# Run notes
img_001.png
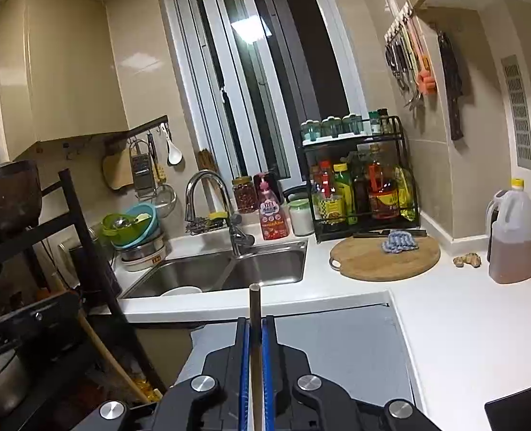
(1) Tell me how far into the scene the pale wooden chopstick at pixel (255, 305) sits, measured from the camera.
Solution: 0.118 m
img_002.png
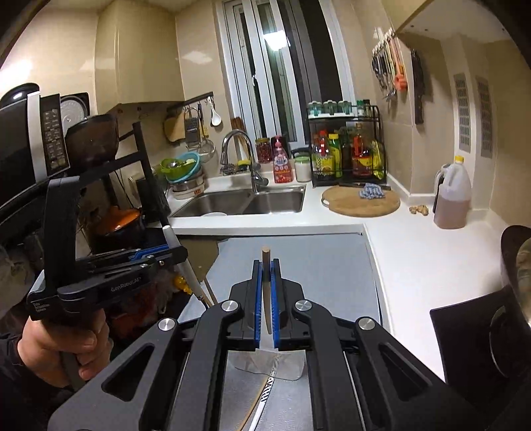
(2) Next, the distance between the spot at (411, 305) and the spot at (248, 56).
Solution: 1.507 m
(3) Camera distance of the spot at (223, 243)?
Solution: 0.823 m
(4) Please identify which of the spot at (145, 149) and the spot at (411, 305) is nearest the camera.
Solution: the spot at (411, 305)
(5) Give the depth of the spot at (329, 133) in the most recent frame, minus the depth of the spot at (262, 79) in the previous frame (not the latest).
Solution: -0.246 m
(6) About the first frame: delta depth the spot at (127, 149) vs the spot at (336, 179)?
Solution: 0.237 m
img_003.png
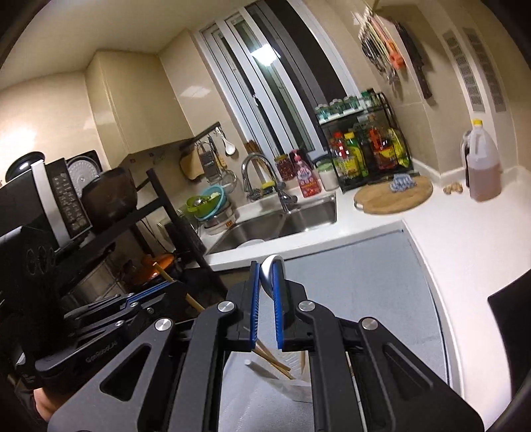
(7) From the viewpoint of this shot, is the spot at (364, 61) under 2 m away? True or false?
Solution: true
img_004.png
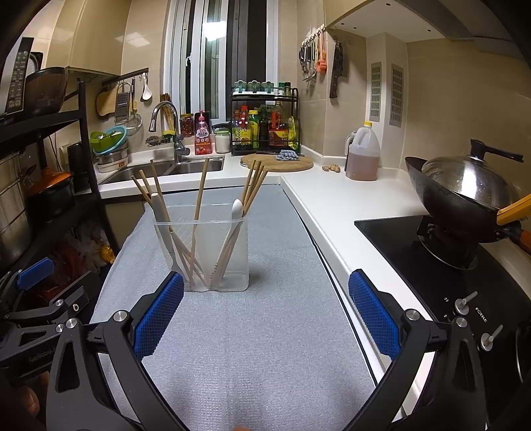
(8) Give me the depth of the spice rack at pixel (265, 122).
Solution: 1.122 m
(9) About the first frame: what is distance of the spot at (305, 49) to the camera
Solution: 1.149 m
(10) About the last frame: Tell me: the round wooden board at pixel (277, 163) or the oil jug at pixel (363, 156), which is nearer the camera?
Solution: the oil jug
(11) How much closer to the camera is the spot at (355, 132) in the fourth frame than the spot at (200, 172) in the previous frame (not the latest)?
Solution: 0.556 m
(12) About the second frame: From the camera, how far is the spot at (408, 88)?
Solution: 0.477 m
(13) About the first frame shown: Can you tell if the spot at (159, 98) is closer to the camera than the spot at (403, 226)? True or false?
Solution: false
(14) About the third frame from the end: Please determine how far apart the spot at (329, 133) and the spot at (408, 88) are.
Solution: 0.539 m
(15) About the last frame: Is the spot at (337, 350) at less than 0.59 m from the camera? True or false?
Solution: true
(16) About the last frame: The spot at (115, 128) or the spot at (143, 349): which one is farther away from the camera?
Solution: the spot at (115, 128)
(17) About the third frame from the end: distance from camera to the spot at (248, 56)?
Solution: 1.039 m
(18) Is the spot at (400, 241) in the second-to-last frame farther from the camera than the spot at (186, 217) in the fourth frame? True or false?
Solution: true
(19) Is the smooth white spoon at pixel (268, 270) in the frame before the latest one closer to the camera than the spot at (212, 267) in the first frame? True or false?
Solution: true
